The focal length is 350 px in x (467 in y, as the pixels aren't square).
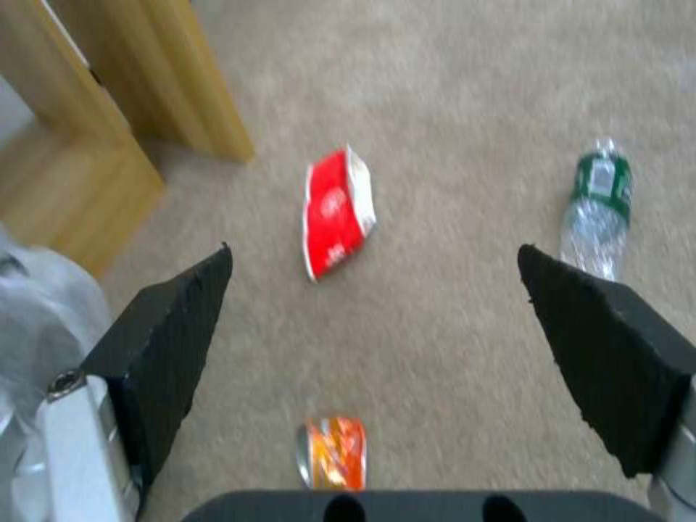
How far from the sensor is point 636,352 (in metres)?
0.08

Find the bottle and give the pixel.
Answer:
(598, 207)

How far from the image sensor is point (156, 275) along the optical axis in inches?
24.05

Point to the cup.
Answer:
[337,211]

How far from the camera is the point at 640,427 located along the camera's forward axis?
76 mm

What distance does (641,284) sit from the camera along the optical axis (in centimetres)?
42.6

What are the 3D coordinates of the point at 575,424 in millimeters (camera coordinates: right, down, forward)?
(249, 133, 381)

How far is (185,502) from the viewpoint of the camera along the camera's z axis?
42.7 cm

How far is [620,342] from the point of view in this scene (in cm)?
8.1

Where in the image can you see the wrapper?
(333, 452)

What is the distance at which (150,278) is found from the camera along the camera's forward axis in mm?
611

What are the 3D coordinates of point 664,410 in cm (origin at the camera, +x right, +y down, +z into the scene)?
(6.4, 2.3, 7.1)

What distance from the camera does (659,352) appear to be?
73 millimetres
